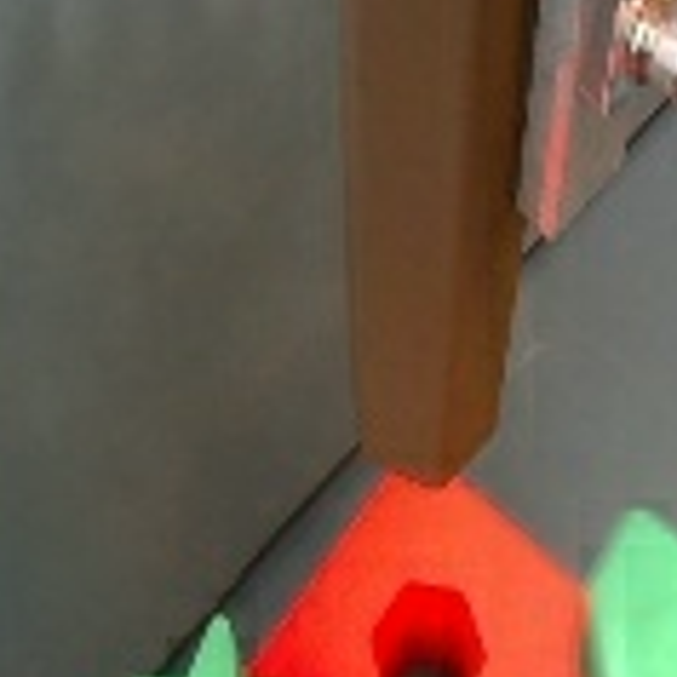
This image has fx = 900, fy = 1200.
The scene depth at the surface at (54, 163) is 32.0 centimeters.
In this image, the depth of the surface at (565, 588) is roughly 29.5 centimeters.
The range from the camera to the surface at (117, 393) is 33.2 centimeters.
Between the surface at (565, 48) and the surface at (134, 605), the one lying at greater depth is the surface at (134, 605).
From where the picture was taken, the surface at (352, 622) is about 29.7 centimeters away.
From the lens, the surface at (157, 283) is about 33.8 centimeters away.
